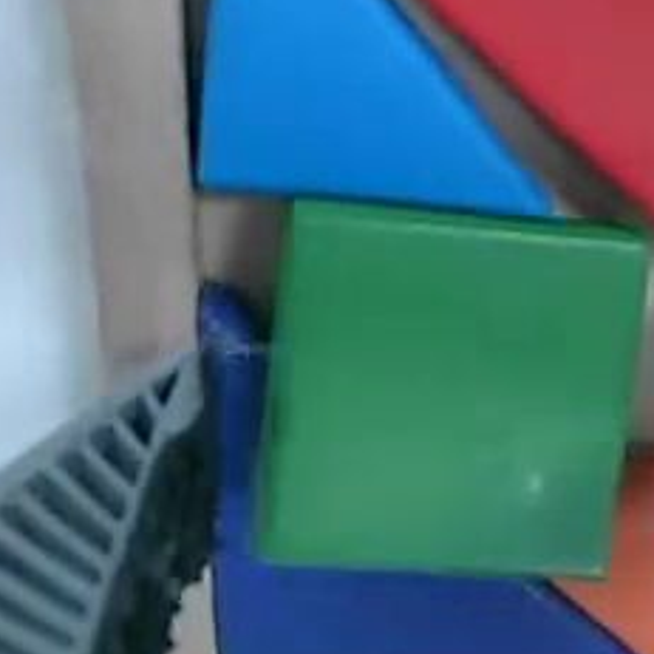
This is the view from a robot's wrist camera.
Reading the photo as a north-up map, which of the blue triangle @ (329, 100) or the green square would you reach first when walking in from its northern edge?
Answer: the blue triangle
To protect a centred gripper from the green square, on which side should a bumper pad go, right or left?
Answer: right
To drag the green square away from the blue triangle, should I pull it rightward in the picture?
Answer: yes
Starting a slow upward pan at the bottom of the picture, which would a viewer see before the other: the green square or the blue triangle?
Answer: the green square
